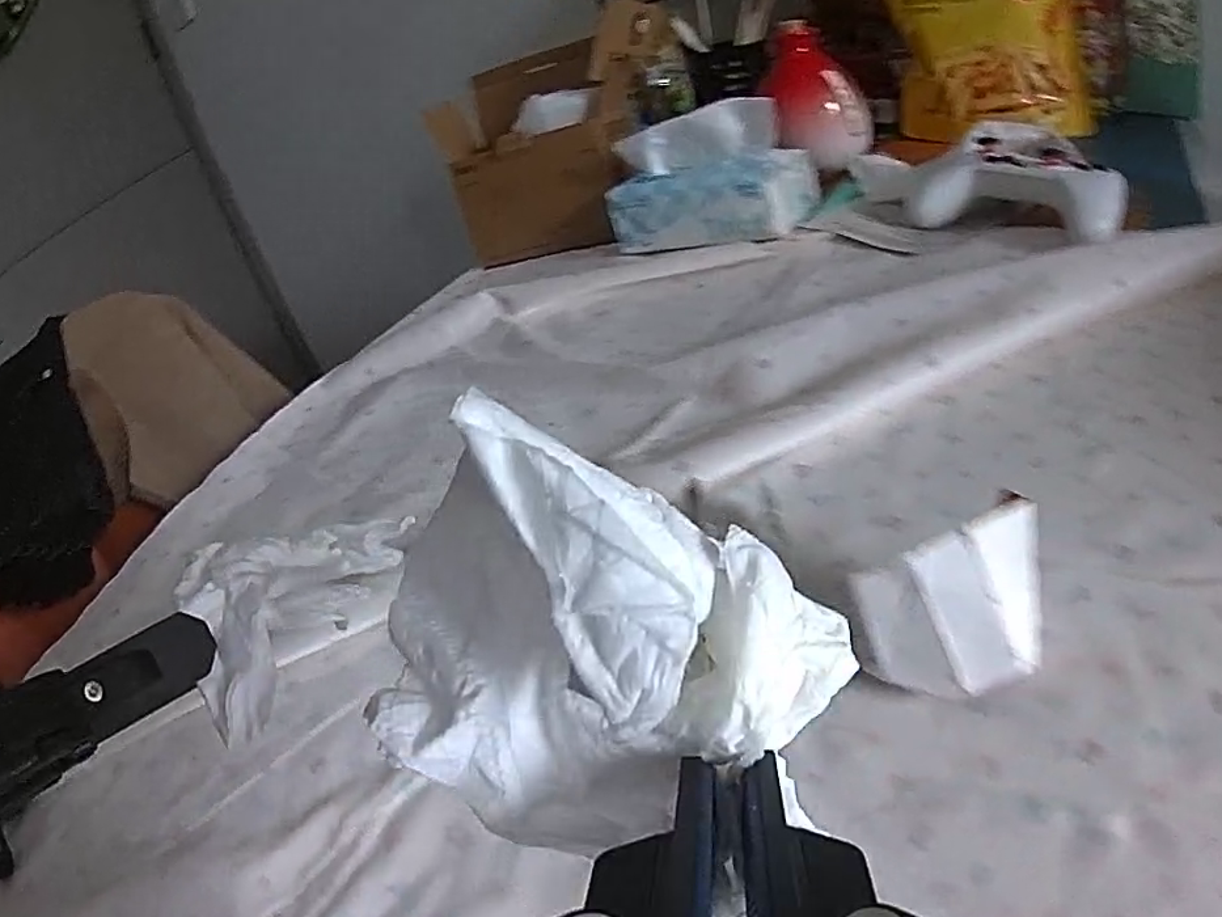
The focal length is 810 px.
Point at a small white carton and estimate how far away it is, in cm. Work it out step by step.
Location: (960, 608)
Edge pixels: (850, 602), (1038, 593)
Apparent span = sqrt((1038 - 850)^2 + (602 - 593)^2) = 188 px
Physical span ≈ 5.9 cm
Distance = focal length * physical span / apparent span = 810 * 5.9 / 188 = 25.4 cm
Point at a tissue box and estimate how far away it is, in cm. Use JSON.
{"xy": [711, 189], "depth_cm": 53.2}
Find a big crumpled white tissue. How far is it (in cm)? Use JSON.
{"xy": [574, 641], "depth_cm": 11.4}
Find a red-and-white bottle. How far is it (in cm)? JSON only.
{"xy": [816, 97], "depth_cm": 59.3}
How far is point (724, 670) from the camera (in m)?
0.11
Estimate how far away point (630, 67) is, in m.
0.58
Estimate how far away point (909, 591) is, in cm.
23.5
